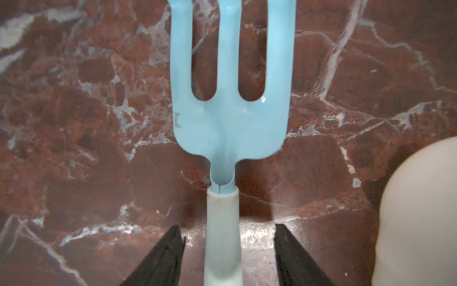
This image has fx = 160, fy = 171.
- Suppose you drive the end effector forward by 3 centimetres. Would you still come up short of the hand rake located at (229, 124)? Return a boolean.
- false
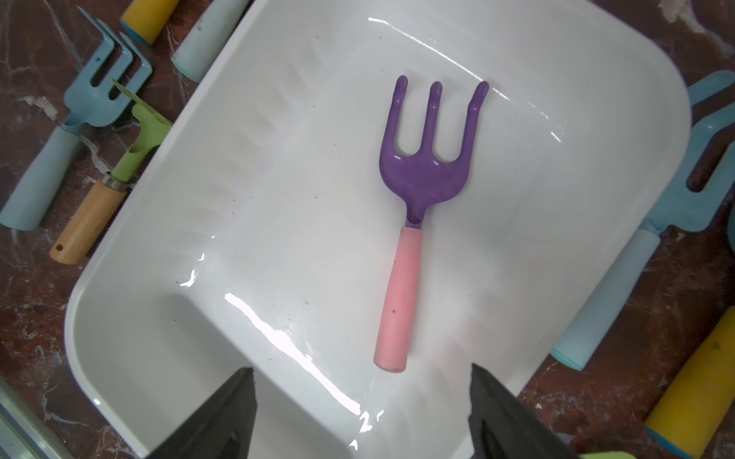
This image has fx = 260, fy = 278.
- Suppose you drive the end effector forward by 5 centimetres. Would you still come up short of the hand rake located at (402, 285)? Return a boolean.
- true
